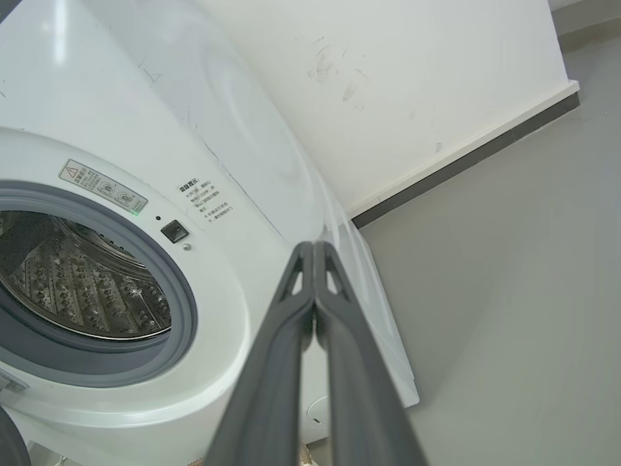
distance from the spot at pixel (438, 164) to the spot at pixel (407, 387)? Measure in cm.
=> 66.5
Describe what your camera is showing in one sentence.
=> A white front-loading washing machine with its door open and metal drum visible stands by a white wall on a grey floor, seen at a tilt with the gripper's dark fingers in front.
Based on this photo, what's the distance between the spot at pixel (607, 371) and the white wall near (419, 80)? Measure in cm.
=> 73.8
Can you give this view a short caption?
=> Open front-loading washer, tilted view
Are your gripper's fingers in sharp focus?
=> No, they look slightly blurry
